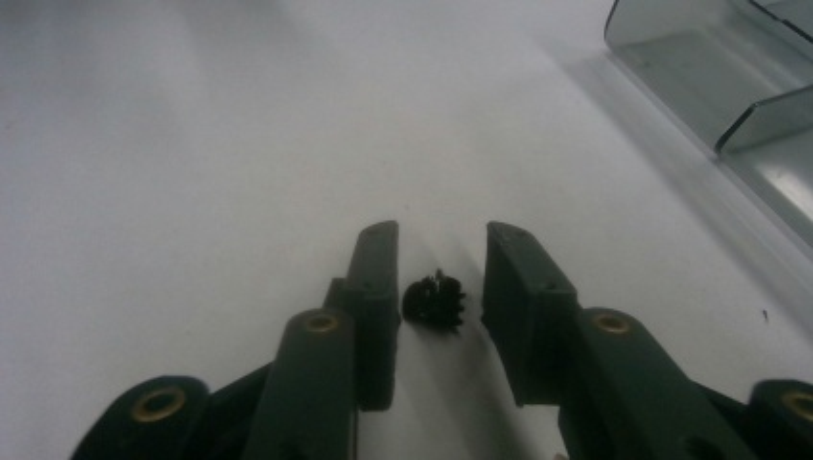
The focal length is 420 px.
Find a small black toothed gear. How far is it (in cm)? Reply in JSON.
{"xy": [434, 299], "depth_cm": 10.6}
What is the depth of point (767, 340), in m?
0.108
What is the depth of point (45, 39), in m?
0.166
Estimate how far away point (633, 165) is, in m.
0.138
